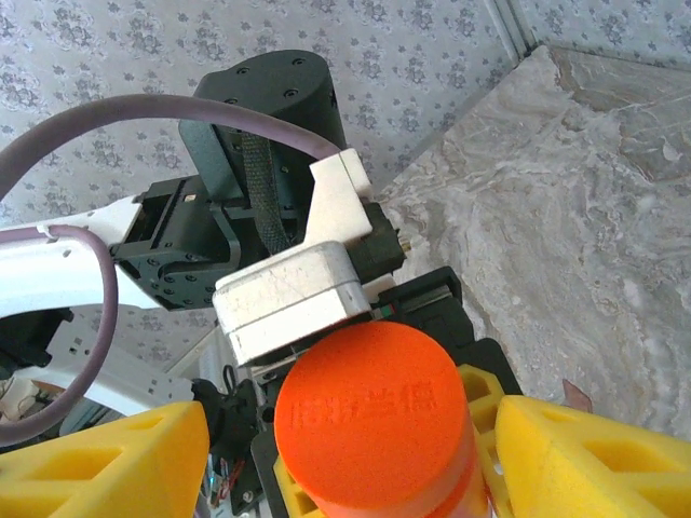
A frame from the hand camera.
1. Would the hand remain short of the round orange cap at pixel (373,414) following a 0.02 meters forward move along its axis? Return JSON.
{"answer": false}
